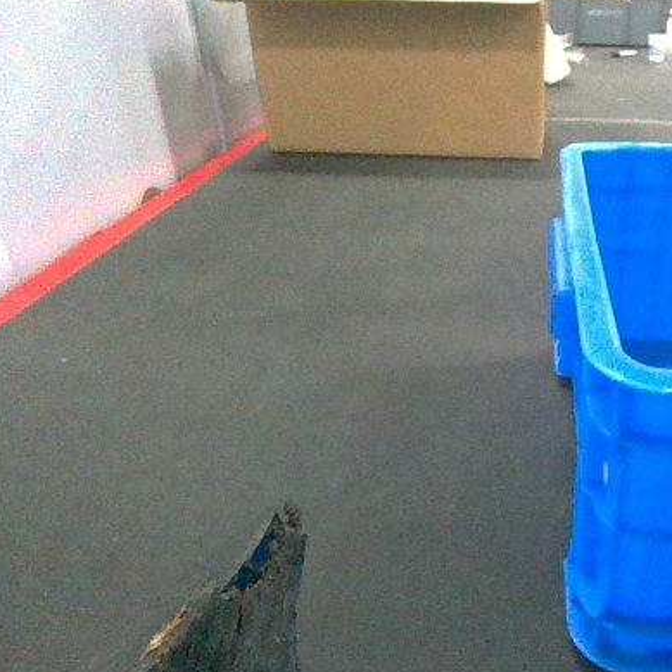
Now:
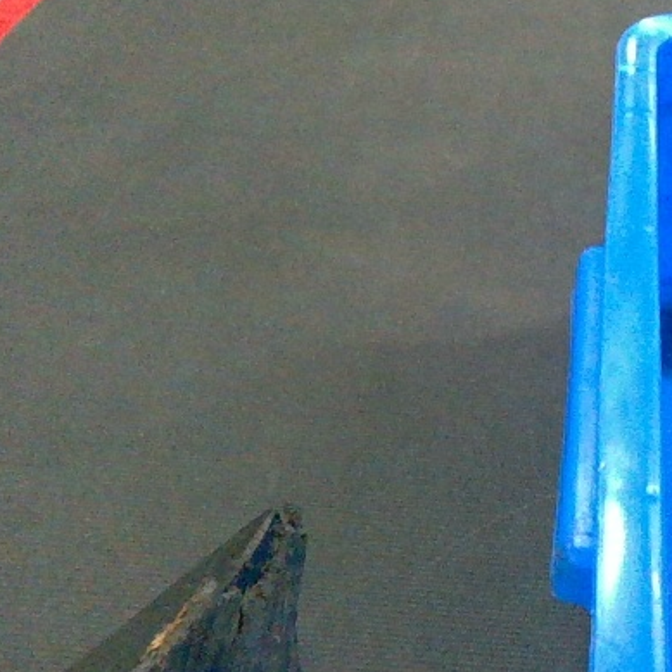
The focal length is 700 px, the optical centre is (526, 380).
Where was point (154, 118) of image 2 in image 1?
[239, 270]
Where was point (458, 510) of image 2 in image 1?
[476, 438]
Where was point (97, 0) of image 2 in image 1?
[191, 217]
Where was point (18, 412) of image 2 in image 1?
[160, 406]
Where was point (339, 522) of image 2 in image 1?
[395, 447]
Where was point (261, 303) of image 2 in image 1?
[327, 351]
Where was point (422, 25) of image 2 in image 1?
[423, 223]
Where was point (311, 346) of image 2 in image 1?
[365, 369]
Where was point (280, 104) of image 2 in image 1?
[328, 261]
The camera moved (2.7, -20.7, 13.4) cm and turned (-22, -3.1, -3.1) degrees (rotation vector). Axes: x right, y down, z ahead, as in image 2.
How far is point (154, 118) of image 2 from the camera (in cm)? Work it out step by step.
Same point in image 1: (239, 270)
Lens distortion: small
With the camera's turn undone = (239, 270) rotated by (22, 3.1, 3.1) degrees = (257, -51)
Parallax in y = -51 - 118 = -169 px
Pixels from centre = -51 - 380 = -431 px
Depth = (focal length * move down - pixels from centre * move ahead) / parallax = (700 * (-20.7) - (-431) * 13.4) / (-169) = (-14490 - (-5775.4)) / (-169) = -8714.6 / (-169) = 51.6 cm
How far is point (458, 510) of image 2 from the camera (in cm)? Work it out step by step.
Same point in image 1: (476, 438)
Lens distortion: small
With the camera's turn undone = (476, 438) rotated by (22, 3.1, 3.1) degrees = (517, 161)
Parallax in y = 161 - 510 = -349 px
Pixels from centre = 161 - 380 = -219 px
Depth = (focal length * move down - pixels from centre * move ahead) / parallax = (700 * (-20.7) - (-219) * 13.4) / (-349) = (-14490 - (-2934.6)) / (-349) = -11555.4 / (-349) = 33.1 cm
